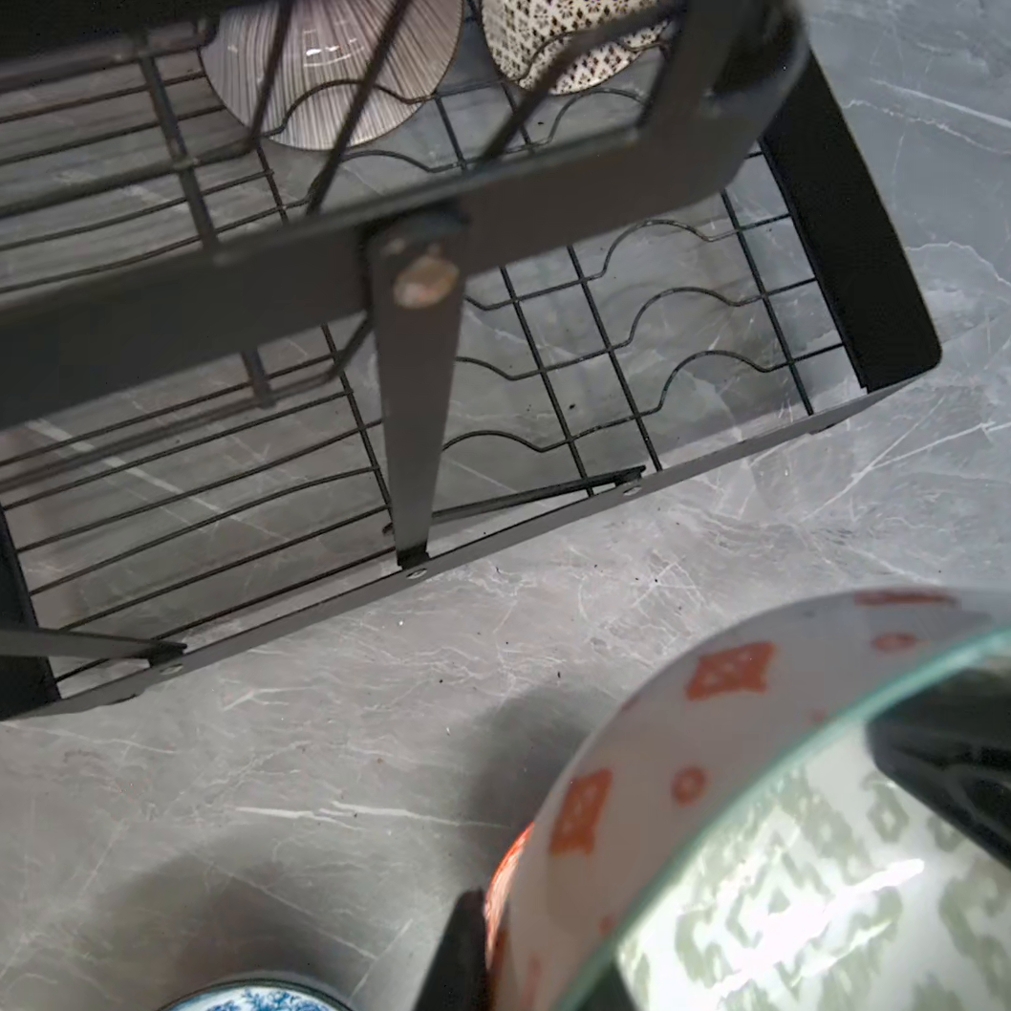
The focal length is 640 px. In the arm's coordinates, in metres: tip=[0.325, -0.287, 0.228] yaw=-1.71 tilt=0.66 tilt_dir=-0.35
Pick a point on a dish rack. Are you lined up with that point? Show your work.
Dish rack: at (418, 314)
Going straight down, the gripper lands at: (521, 930)
Error right in the image ~ -0.016 m
Error up in the image ~ 0.074 m
Image right, in the arm's axes = (cos(yaw), sin(yaw)) = (cos(-1.71), sin(-1.71)) = (-0.139, -0.990)
Image up, in the arm's axes = (-sin(yaw), cos(yaw)) = (0.990, -0.139)
Move = error right * image right + error up * image up = -0.016 * (-0.139, -0.990) + 0.074 * (0.990, -0.139) = (0.075, 0.006) m
New position = tip + move = (0.325, -0.287) + (0.075, 0.006) = (0.400, -0.281) m
Distance to move = sqrt(0.075**2 + 0.006**2) = 0.075 m
Lined up (within 0.02 m)? 0.075 >= 0.02, so no
